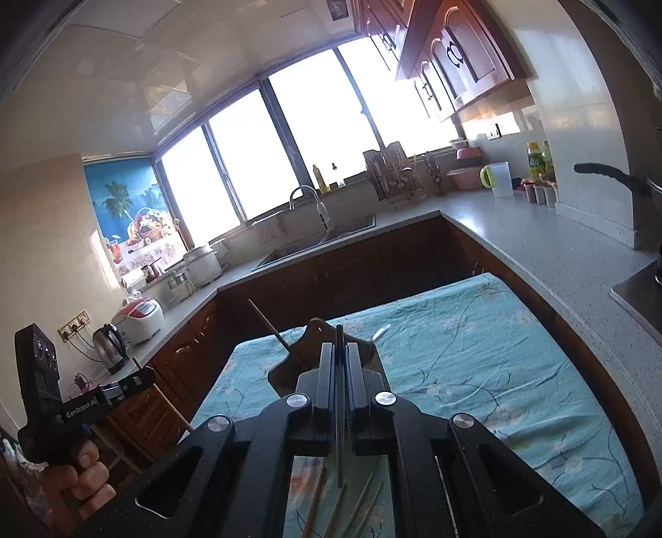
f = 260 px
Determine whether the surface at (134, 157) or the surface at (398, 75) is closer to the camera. the surface at (398, 75)
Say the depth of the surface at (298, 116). 169 centimeters
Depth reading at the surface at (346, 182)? 177 centimeters
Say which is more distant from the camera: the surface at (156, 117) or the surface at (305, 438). the surface at (156, 117)
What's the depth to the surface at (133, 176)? 161 centimeters
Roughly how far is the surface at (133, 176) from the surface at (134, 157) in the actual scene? 24 centimeters
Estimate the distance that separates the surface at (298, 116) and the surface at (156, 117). 122 centimeters
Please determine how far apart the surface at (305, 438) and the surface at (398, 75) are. 191 centimeters
